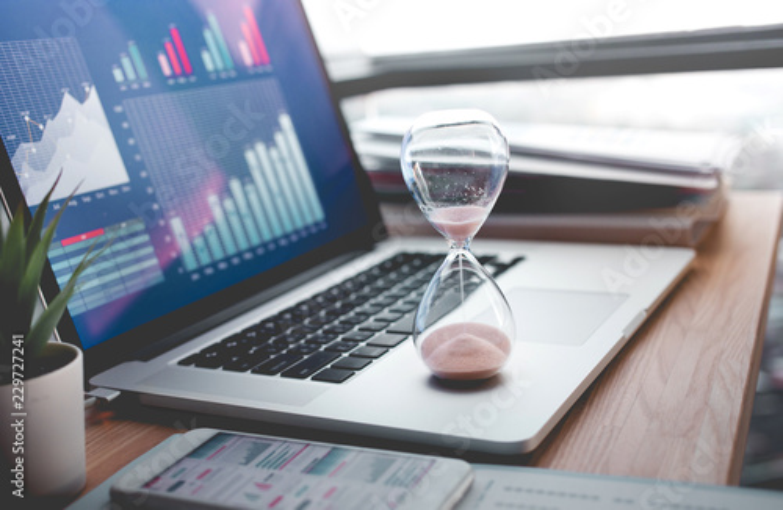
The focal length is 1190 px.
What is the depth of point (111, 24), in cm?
78.4
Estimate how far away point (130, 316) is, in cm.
75.8
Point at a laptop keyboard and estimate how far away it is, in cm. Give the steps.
Position in the image: (334, 326)
Opposite edges: (177, 363), (519, 260)
Span in the image = √((519 - 177)² + (363 - 260)²) = 357 px
Physical span ≈ 23.1 cm
Distance = focal length · physical span / span in the image = 1190 · 23.1 / 357 = 77.0 cm
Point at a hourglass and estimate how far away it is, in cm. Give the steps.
Position in the image: (458, 210)
Opposite edges: (451, 110), (467, 379)
Span in the image = √((467 - 451)² + (379 - 110)²) = 269 px
Physical span ≈ 15.1 cm
Distance = focal length · physical span / span in the image = 1190 · 15.1 / 269 = 66.8 cm
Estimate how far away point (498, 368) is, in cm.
67.5
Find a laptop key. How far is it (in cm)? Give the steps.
Position in the image: (310, 365)
Opposite edges: (282, 376), (339, 354)
Span in the image = √((339 - 282)² + (376 - 354)²) = 61 px
Physical span ≈ 3.6 cm
Distance = focal length · physical span / span in the image = 1190 · 3.6 / 61 = 70.2 cm
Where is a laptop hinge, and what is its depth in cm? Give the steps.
Position in the image: (245, 305)
Opposite edges: (138, 359), (367, 252)
Span in the image = √((367 - 138)² + (359 - 252)²) = 253 px
Physical span ≈ 16.7 cm
Distance = focal length · physical span / span in the image = 1190 · 16.7 / 253 = 78.5 cm
